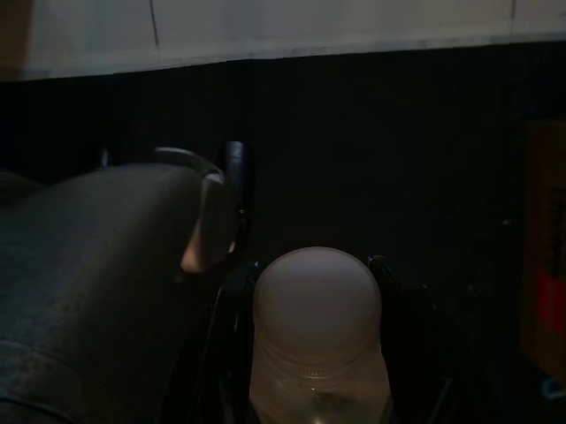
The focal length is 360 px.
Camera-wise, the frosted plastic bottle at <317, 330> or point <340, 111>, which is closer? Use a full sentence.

Of the frosted plastic bottle at <317, 330> and point <340, 111>, nearest the camera position is the frosted plastic bottle at <317, 330>.

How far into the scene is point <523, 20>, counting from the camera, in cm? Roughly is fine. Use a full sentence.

In camera coordinates, point <523, 20> has a depth of 59 centimeters.

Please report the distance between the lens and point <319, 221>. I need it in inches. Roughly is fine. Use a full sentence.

The range from the camera to point <319, 221> is 25 inches.

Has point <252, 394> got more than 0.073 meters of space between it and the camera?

Yes

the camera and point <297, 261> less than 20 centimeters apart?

Yes

